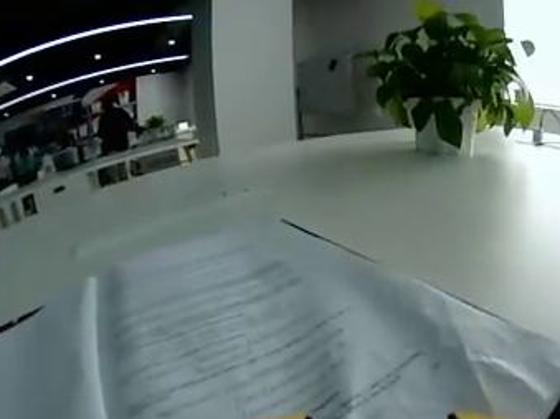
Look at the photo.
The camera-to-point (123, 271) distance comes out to 28 cm.
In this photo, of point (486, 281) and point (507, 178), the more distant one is point (507, 178).
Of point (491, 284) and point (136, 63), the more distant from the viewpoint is point (136, 63).
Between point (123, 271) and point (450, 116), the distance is 60 cm.
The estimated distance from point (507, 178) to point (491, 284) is 35 cm.
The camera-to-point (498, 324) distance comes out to 14 cm.
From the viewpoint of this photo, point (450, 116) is 59 cm away.
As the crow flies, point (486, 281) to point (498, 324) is 6 cm.
